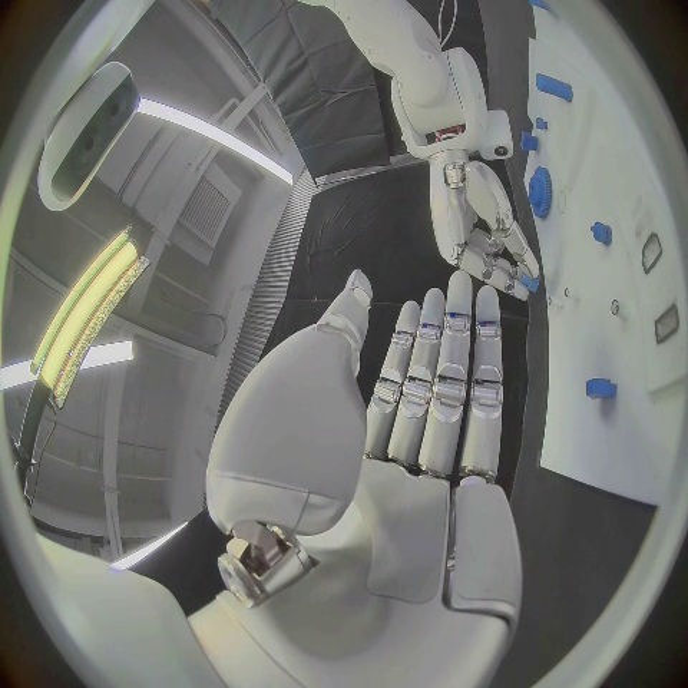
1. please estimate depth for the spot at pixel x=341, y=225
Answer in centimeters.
115.3 cm.
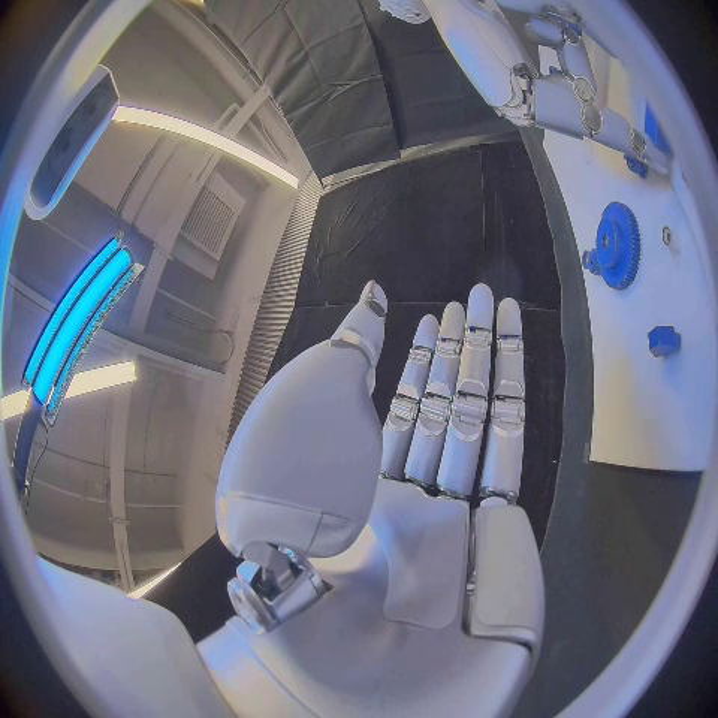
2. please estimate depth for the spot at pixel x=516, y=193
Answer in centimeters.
59.2 cm.
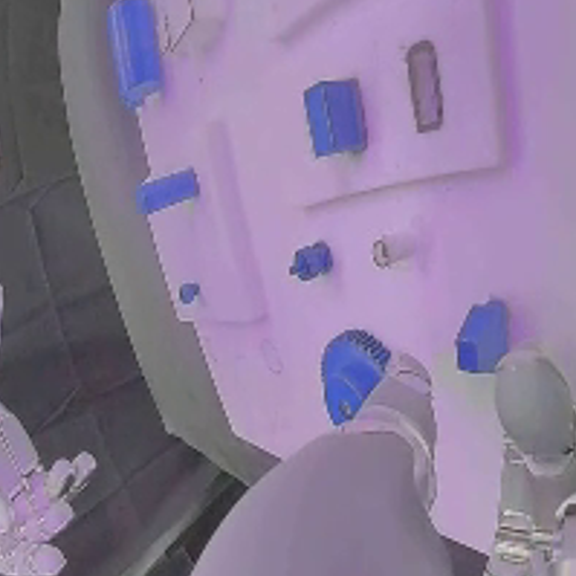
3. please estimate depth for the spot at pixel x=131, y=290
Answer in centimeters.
60.8 cm.
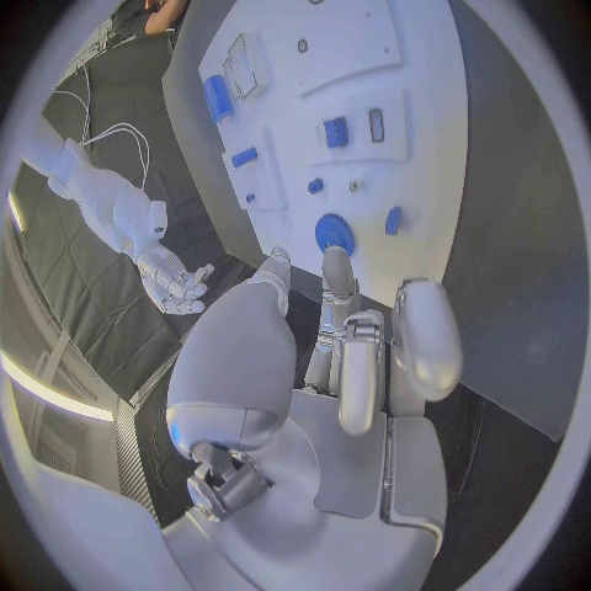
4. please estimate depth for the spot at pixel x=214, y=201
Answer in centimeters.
48.9 cm.
